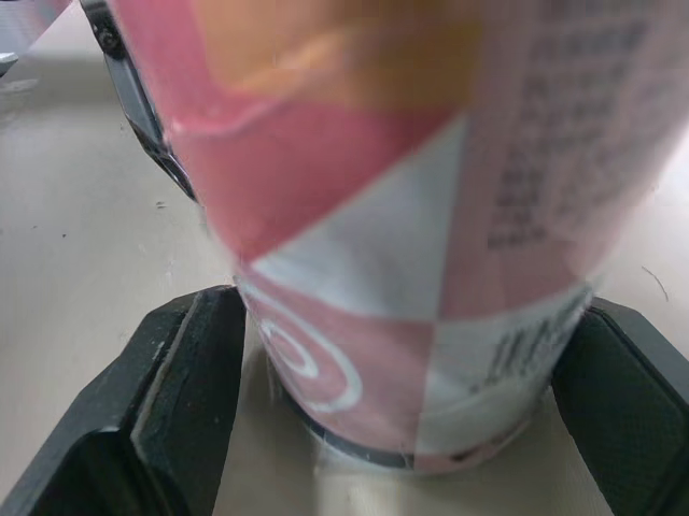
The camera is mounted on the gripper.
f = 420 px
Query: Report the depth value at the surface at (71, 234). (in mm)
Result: 140 millimetres
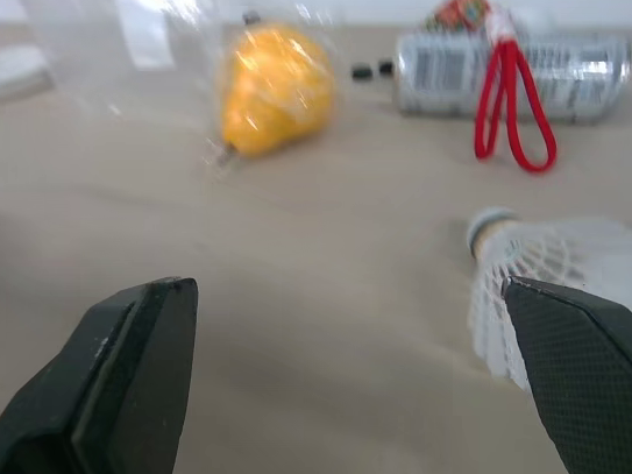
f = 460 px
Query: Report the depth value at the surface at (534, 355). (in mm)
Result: 89 millimetres
